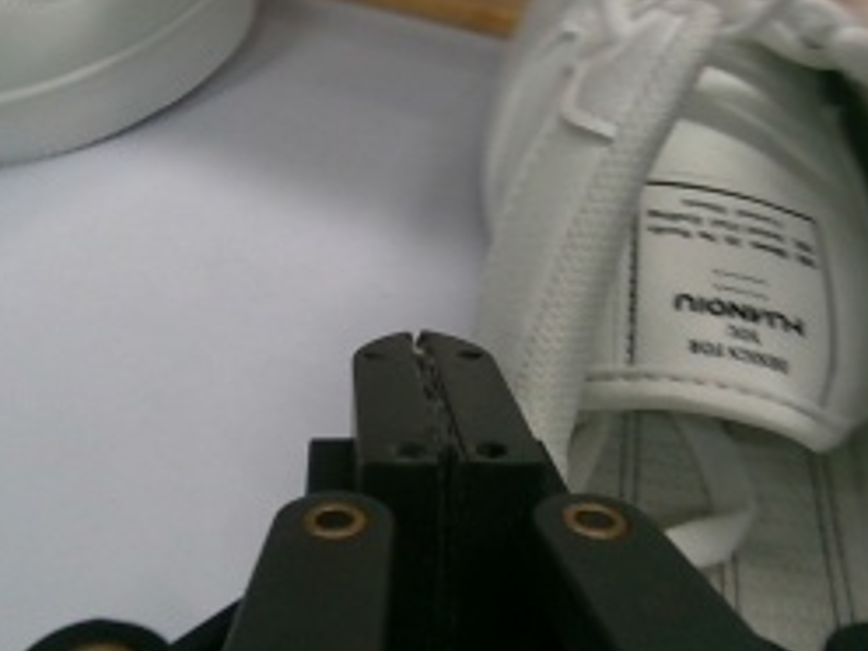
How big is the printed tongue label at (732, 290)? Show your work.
Real size: about 3.8 cm
Edge pixels: (635, 273), (831, 308)
Size in pixels = sqrt((831 - 635)^2 + (308 - 273)^2) = 199 px
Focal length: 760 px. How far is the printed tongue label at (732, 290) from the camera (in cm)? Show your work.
Distance from the camera = focal length * real size / size in pixels = 760 * 3.8 / 199 = 14.5 cm
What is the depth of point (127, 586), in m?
0.186
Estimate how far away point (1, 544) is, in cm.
19.5
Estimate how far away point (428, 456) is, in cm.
8.3
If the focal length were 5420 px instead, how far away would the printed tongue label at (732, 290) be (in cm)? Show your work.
Distance from the camera = focal length * real size / size in pixels = 5420 * 3.8 / 199 = 103.5 cm
